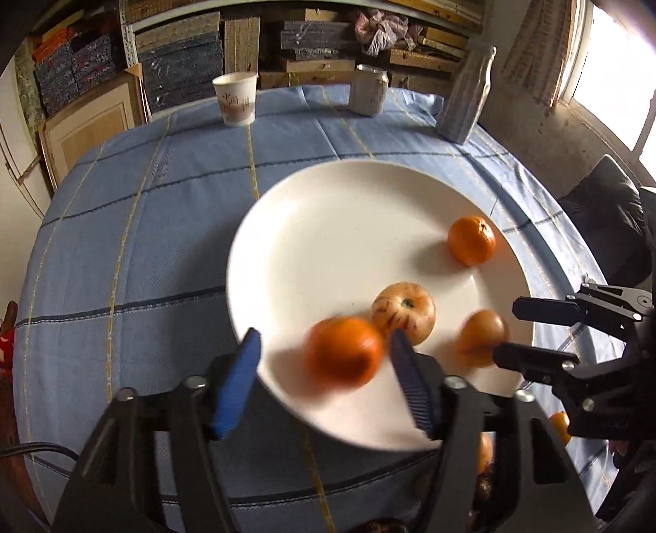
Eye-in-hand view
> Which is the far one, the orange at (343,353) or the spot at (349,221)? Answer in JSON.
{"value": "spot at (349,221)"}
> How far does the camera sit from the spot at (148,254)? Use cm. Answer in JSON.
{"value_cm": 20.3}
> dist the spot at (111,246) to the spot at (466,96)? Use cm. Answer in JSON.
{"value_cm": 55.7}
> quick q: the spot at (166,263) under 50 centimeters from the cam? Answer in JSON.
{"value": true}
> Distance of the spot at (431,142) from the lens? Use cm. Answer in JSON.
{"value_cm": 37.2}
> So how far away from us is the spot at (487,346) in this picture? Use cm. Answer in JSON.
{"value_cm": 14.2}
